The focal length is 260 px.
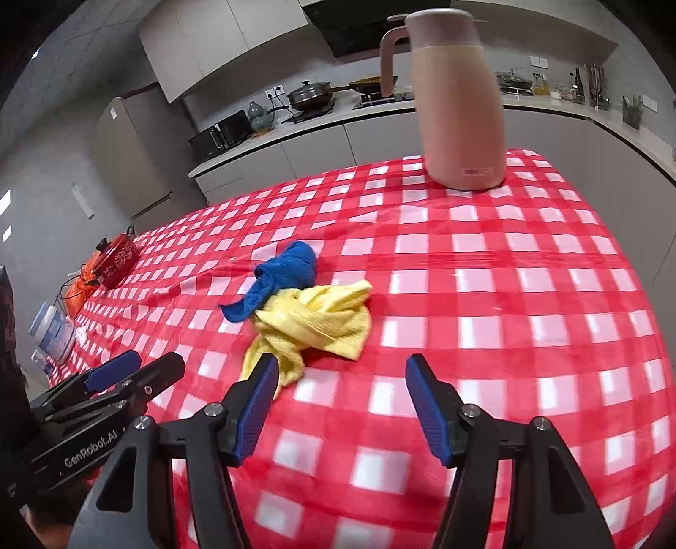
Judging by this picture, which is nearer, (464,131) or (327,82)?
(464,131)

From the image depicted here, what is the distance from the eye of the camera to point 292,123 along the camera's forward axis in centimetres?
154.0

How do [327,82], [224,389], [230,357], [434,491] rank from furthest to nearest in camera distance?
[327,82] > [230,357] > [224,389] > [434,491]

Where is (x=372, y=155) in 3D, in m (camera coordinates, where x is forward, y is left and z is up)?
(1.423, -0.193, 0.827)

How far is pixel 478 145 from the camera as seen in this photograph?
0.846 ft

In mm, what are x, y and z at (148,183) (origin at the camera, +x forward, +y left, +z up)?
(1601, 1616, 904)

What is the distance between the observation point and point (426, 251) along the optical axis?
261 mm

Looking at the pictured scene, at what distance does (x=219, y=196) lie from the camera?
1.872m

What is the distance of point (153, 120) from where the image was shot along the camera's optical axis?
4.531ft

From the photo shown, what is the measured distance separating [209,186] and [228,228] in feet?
5.753

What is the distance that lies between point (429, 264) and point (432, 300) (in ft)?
0.145

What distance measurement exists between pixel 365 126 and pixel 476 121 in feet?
4.236

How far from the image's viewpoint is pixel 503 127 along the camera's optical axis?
245 mm

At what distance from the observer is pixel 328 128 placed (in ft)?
4.397

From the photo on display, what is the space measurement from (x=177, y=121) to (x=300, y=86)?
1.173 meters

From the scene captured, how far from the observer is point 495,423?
0.066m

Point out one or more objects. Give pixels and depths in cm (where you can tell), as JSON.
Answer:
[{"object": "red checked tablecloth", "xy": [507, 296], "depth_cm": 19.5}, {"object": "red pot", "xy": [118, 258], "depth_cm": 52.4}, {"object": "plastic jar", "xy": [53, 334]}, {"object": "crumpled yellow cloth", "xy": [315, 323], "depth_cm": 19.7}, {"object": "tall pink jug", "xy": [459, 97], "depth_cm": 22.0}, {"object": "bunched blue cloth", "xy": [283, 273], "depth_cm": 23.8}]

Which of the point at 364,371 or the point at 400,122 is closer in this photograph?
the point at 364,371
